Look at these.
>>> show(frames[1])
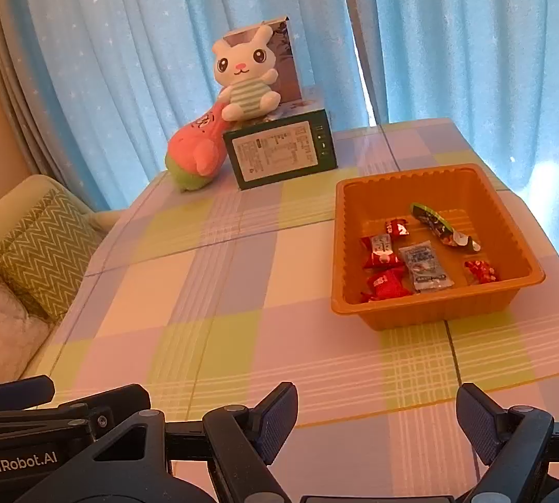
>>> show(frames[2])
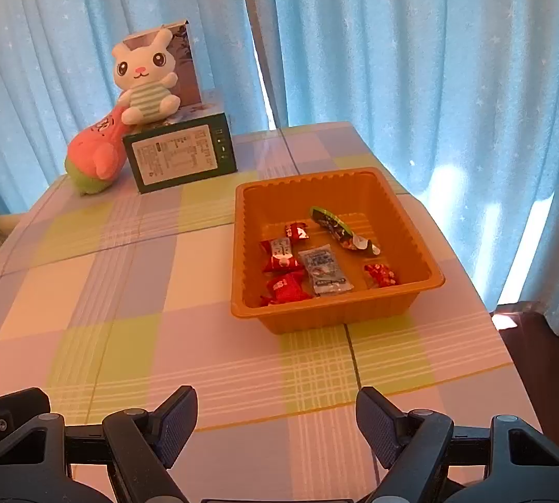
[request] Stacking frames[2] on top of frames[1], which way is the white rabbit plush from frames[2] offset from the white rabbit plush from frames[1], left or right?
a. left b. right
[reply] a
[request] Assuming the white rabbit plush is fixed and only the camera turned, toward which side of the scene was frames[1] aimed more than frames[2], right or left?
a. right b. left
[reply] b
